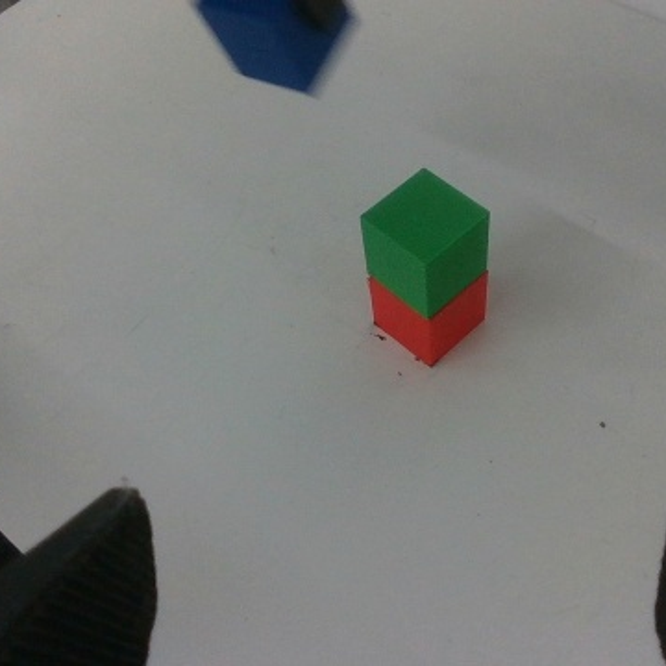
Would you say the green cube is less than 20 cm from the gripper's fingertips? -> No.
